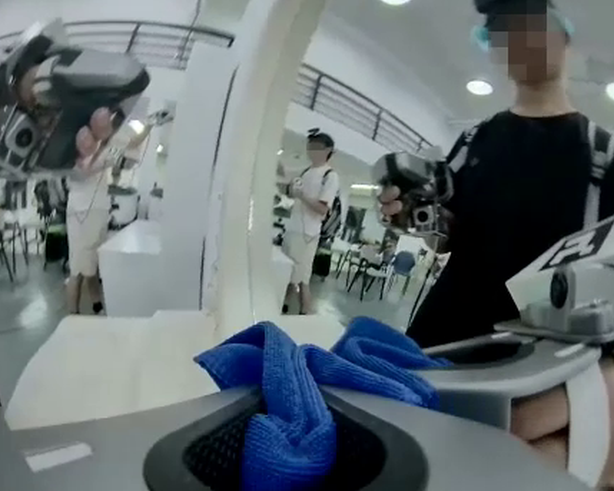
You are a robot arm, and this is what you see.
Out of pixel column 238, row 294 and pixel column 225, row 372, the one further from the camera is pixel column 238, row 294.
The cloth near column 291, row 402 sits 7.2 cm from the camera.
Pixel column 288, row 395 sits 7.5 cm from the camera.
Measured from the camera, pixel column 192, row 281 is 117.7 cm away.
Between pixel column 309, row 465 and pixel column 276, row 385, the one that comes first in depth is pixel column 309, row 465.
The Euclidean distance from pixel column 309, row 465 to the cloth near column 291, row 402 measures 2.5 cm.
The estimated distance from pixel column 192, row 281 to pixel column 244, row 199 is 110.7 cm.
